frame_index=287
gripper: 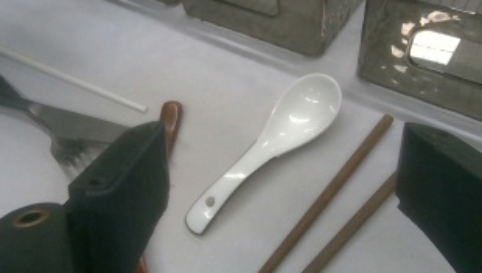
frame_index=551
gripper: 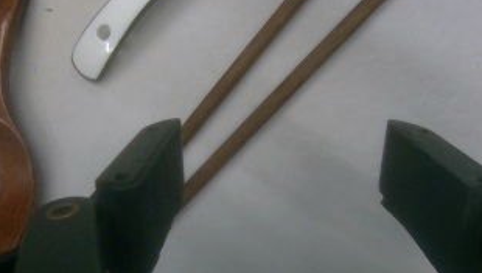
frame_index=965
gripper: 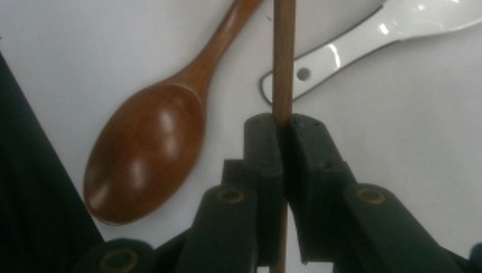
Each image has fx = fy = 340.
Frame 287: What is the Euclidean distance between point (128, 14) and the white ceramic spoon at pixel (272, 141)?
approximately 22.4 cm
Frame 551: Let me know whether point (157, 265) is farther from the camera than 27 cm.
no
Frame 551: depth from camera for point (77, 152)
approximately 14.1 cm
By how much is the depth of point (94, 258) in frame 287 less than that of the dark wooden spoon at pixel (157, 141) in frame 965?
7.3 cm
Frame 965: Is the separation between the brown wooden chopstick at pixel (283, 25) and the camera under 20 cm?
yes
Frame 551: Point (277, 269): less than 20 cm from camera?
yes
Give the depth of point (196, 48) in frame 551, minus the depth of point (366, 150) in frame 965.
-2.7 cm
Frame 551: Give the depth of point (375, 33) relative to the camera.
approximately 13.9 cm
